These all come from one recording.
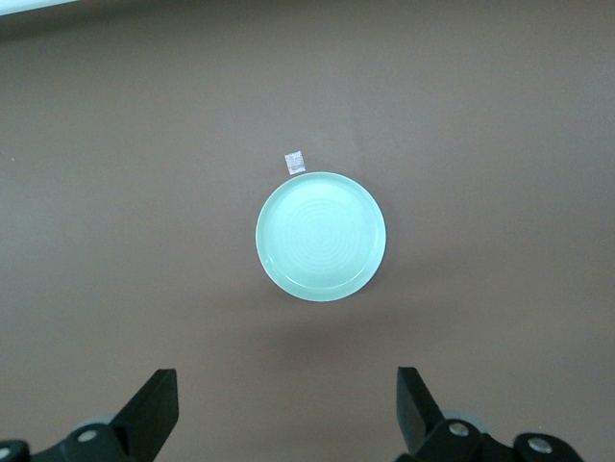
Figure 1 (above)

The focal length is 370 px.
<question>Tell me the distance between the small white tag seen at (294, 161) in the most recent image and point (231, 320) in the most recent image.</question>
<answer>Around 254mm.</answer>
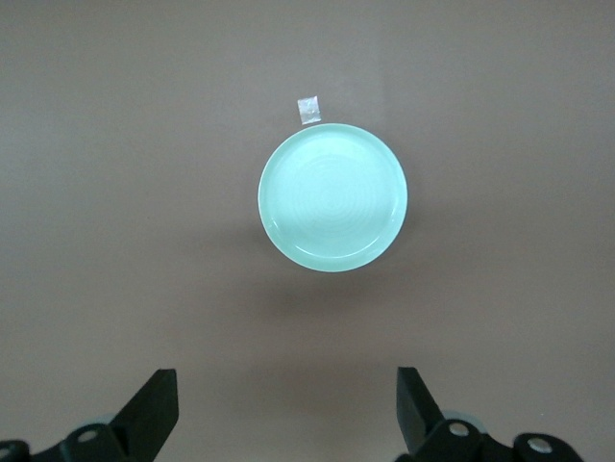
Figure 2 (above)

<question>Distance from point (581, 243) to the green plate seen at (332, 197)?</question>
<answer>Around 327mm.</answer>
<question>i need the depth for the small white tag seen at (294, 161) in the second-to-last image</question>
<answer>Around 534mm.</answer>
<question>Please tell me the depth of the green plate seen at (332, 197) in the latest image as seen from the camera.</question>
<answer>Around 469mm.</answer>
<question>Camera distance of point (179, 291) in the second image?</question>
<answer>Around 506mm.</answer>
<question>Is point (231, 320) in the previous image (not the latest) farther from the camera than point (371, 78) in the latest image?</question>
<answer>Yes.</answer>
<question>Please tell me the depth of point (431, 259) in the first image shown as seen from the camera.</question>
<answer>Around 541mm.</answer>
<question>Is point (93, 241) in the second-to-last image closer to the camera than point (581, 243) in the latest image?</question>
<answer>No.</answer>
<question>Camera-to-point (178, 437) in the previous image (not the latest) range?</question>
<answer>Around 582mm.</answer>
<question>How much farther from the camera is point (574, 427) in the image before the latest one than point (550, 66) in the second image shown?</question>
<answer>125mm.</answer>
